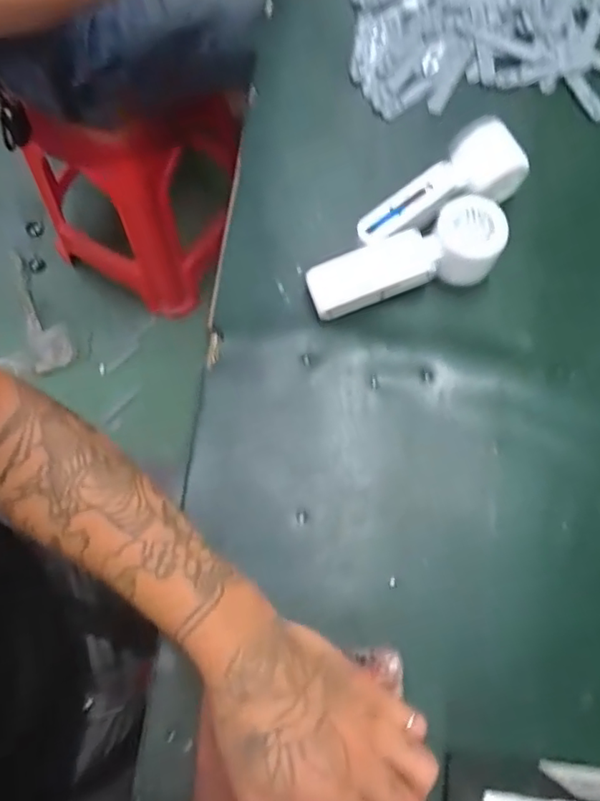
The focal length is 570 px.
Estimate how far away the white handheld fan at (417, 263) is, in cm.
48.1
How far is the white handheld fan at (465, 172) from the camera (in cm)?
50.0
